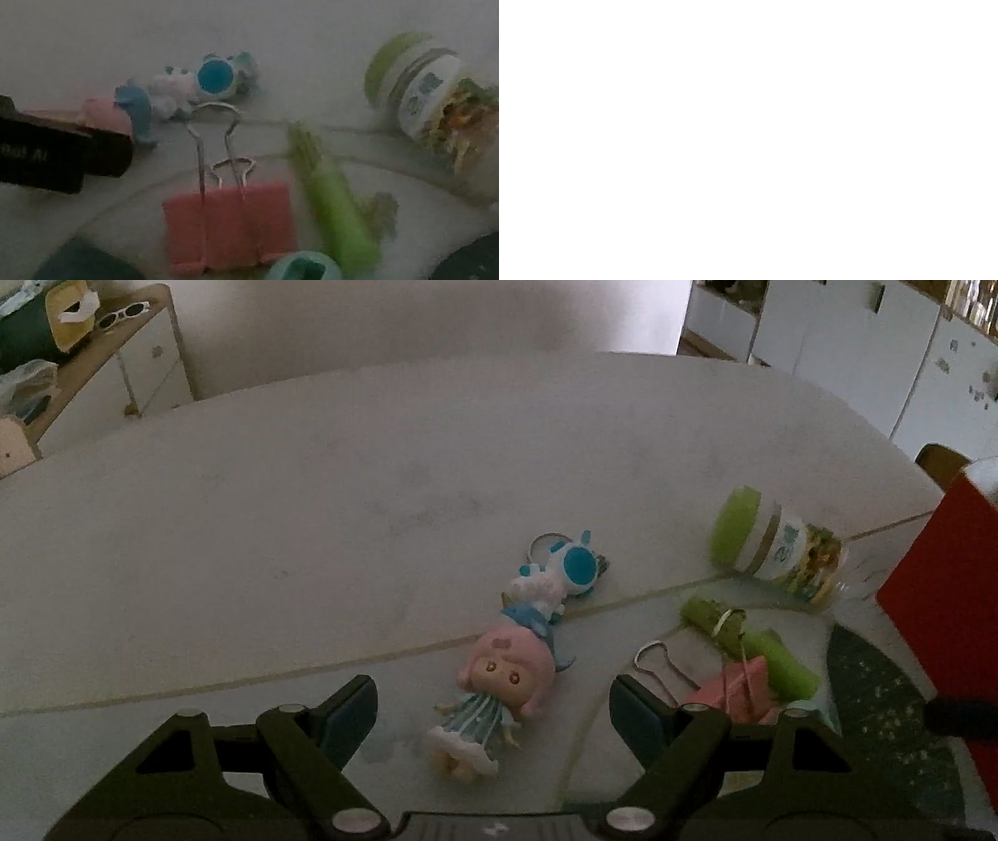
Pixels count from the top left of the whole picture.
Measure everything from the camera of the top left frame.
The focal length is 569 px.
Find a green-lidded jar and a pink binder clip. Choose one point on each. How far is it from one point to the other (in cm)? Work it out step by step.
Green-lidded jar: at (448, 114), depth ≈ 22.5 cm
Pink binder clip: at (228, 228), depth ≈ 21.8 cm
Offset across the image ≈ 9.9 cm
Depth offset = 22.5 - 21.8 = 0.7 cm
Straight-line distance = √(offset across the image² + depth offset²) = √(9.9² + 0.7²) = 9.9 cm
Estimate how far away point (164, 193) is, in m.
0.256
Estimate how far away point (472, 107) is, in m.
0.219
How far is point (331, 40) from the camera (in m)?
0.327
